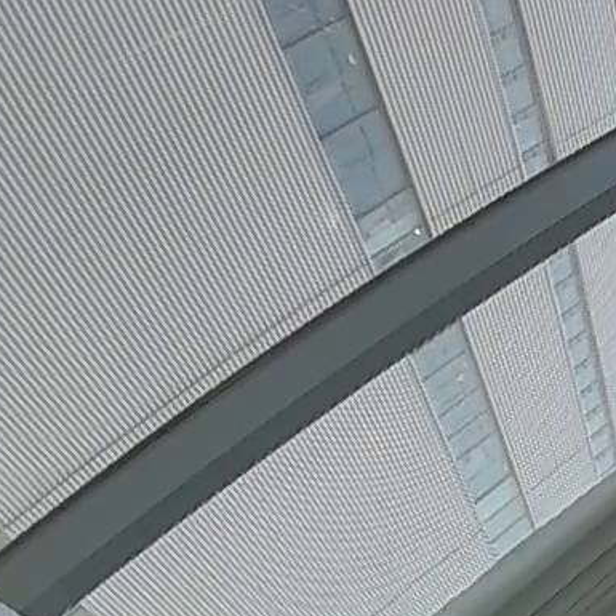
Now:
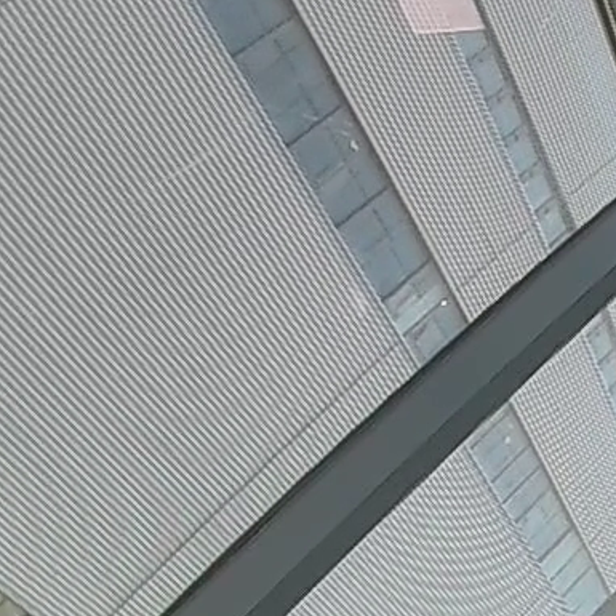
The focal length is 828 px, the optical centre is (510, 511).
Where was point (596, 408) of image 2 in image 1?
[550, 352]
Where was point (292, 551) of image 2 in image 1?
[215, 442]
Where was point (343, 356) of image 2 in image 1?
[305, 265]
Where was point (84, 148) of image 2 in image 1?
[61, 4]
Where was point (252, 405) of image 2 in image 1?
[195, 290]
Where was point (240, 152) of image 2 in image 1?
[220, 32]
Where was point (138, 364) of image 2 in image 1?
[85, 231]
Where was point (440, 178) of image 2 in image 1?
[419, 90]
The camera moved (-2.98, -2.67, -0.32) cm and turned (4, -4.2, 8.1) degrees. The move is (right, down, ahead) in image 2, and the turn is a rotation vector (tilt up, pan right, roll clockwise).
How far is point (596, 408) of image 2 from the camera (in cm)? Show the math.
In image 1: (550, 352)
Lens distortion: small
Corrected for the turn = (550, 352) rotated by (-4, 4.2, -8.1) degrees = (592, 402)
Shift in y = 402 - 408 = -6 px, too small to triangulate
Depth by eye ≈ 185.1 cm
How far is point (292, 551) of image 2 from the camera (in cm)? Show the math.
In image 1: (215, 442)
Lens distortion: too large to triangulate
Depth by eye ≈ 143.5 cm
